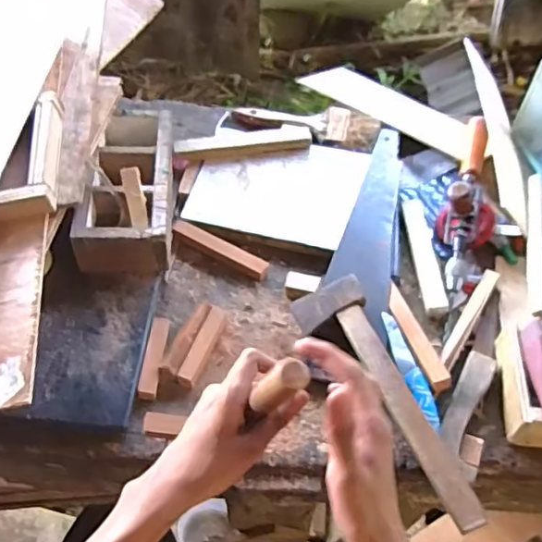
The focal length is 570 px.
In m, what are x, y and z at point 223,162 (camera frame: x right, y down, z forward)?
(-0.068, -0.152, 0.860)

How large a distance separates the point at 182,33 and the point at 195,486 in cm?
254.8

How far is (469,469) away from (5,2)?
954mm

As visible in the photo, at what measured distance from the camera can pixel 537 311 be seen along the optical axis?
0.643 meters

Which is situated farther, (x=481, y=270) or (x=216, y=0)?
(x=216, y=0)

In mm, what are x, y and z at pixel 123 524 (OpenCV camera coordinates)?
(-107, 186, 399)

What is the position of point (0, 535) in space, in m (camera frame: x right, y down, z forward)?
(-0.576, 0.565, 1.166)

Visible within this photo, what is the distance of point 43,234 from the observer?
2.179 feet

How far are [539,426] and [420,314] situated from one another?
0.670 feet

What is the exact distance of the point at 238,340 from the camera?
680 millimetres

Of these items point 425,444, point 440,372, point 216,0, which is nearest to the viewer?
point 425,444

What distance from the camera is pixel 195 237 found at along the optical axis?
0.769 meters

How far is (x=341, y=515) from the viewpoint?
37.4cm

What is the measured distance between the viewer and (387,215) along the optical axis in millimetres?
793

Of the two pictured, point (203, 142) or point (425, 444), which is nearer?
point (425, 444)

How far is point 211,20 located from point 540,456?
233.6cm

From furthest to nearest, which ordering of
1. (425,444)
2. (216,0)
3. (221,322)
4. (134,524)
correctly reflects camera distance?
(216,0)
(221,322)
(425,444)
(134,524)

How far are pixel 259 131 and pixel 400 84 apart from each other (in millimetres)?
1740

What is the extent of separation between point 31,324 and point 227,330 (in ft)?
0.721

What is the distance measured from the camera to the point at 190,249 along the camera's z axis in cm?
76.7

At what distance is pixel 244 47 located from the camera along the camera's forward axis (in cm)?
252.0

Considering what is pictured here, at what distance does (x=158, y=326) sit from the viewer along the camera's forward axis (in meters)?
0.673

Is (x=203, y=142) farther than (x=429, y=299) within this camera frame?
Yes
